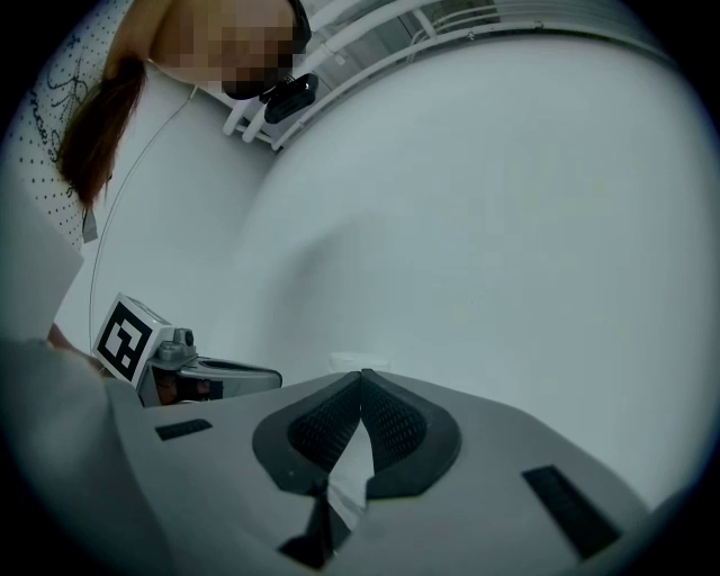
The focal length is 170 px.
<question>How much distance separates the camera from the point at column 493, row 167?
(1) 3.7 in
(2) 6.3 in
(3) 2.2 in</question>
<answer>(2) 6.3 in</answer>
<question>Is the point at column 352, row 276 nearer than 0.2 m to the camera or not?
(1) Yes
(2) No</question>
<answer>(2) No</answer>
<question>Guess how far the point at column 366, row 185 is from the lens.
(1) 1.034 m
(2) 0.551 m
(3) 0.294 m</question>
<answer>(3) 0.294 m</answer>
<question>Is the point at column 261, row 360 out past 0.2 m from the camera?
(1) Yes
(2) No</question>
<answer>(1) Yes</answer>
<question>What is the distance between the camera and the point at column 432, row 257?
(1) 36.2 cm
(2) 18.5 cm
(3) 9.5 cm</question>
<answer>(2) 18.5 cm</answer>
